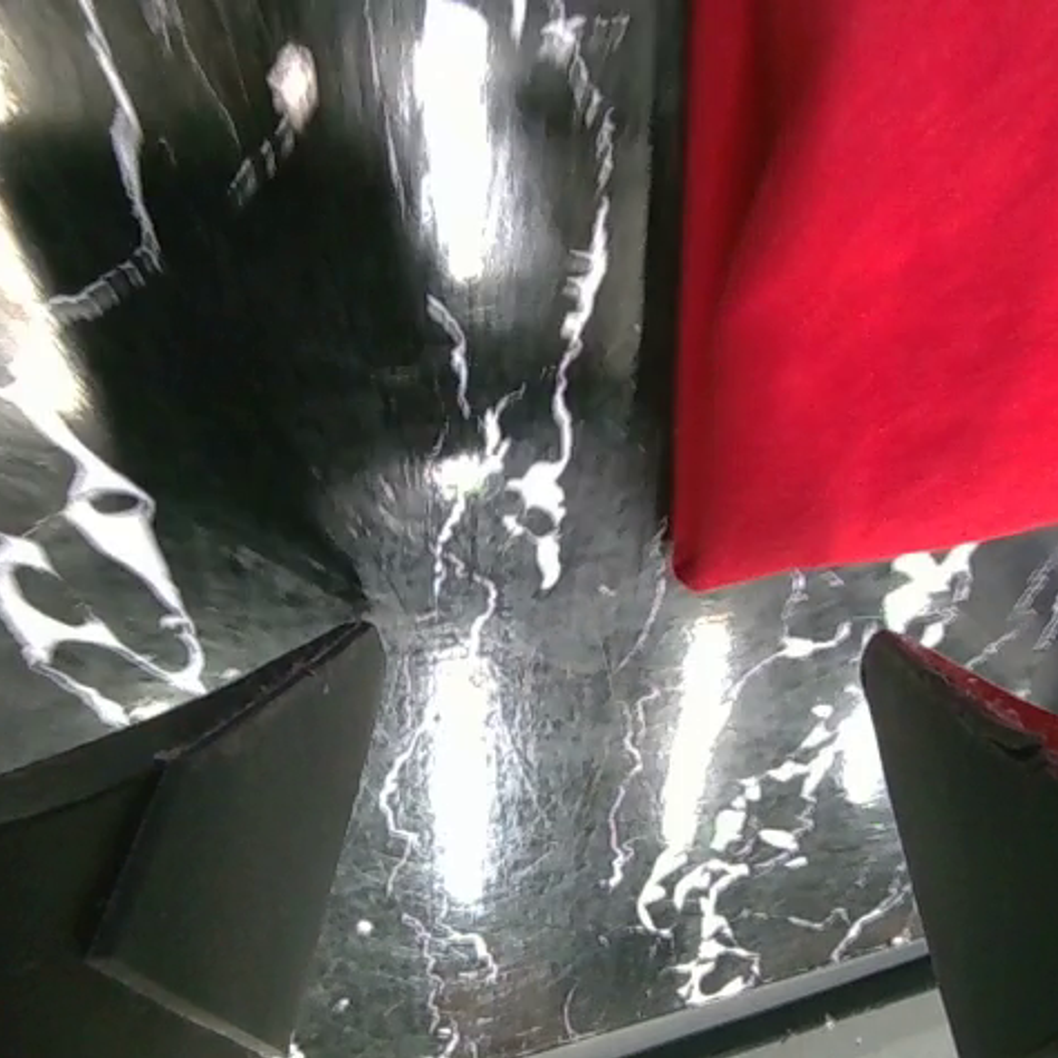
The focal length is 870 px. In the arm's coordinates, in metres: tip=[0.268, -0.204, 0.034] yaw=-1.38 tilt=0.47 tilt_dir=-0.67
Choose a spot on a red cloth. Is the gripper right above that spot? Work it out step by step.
Red cloth: pixel (1014, 246)
Where the gripper would land: (578, 583)
Gap right in the image ≈ 0.070 m
Gap up in the image ≈ 0.062 m
Image right, in the arm's axes = (cos(yaw), sin(yaw)) = (cos(-1.38), sin(-1.38)) = (0.190, -0.982)
Image up, in the arm's axes = (-sin(yaw), cos(yaw)) = (0.982, 0.190)
Move = gap right × image right + gap up × image up = 0.070 × (0.190, -0.982) + 0.062 × (0.982, 0.190) = (0.074, -0.057) m
New position = tip + move = (0.268, -0.204) + (0.074, -0.057) = (0.342, -0.261) m
Length of the move = √(0.074² + (-0.057)²) = 0.093 m
Lined up (within 0.02 m)? 0.093 ≥ 0.02, so no
